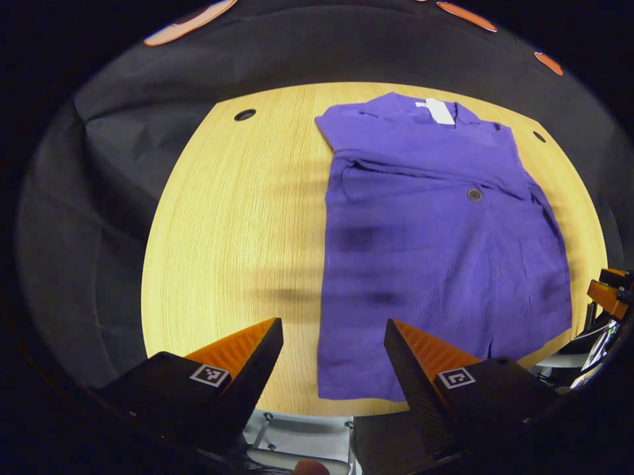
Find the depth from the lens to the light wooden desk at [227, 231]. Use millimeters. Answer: 303mm
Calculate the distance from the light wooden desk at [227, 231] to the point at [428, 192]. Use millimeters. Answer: 306mm
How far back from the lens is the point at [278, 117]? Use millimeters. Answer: 394mm
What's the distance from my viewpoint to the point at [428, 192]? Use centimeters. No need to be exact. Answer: 27cm
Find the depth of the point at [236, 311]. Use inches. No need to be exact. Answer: 10in
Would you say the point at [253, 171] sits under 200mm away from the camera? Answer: no
